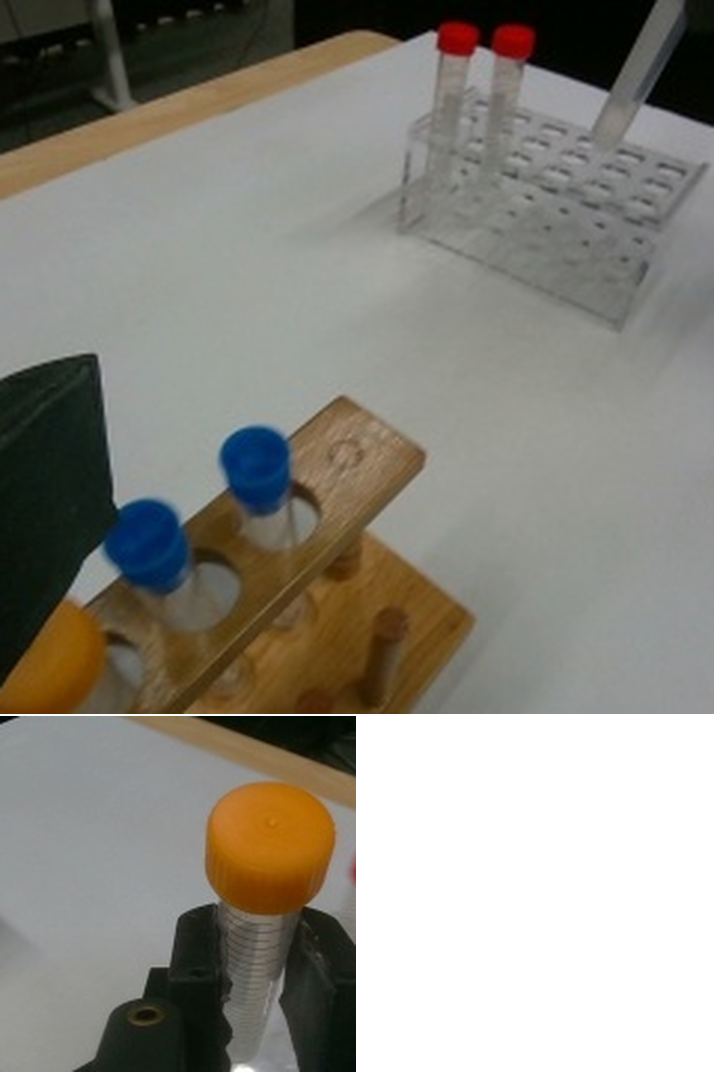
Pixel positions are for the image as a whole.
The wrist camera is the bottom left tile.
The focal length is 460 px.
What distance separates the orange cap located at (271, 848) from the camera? about 5.9 centimetres
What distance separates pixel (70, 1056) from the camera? about 26.3 centimetres
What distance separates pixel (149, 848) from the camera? about 40.1 centimetres
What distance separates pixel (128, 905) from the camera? about 35.2 centimetres
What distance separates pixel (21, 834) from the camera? about 41.9 centimetres
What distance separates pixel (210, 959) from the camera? about 8.0 centimetres
